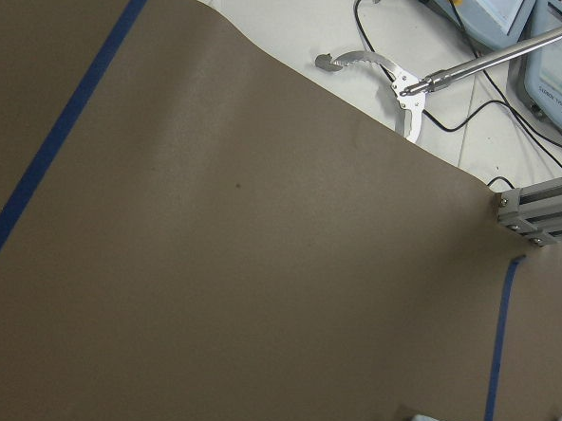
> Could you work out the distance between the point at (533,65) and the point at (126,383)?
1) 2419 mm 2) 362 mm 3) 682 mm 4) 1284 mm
3)
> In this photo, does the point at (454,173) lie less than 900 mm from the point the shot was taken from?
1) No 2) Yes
2)
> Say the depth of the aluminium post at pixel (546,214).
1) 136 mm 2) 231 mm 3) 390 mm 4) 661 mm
3)
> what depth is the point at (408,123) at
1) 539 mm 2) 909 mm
1)
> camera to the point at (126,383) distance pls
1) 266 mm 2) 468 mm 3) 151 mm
1)
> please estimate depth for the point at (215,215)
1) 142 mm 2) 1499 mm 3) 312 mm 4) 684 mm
3)
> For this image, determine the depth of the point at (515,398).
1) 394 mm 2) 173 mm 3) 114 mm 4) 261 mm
1)
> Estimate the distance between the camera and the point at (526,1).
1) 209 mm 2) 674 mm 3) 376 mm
2)
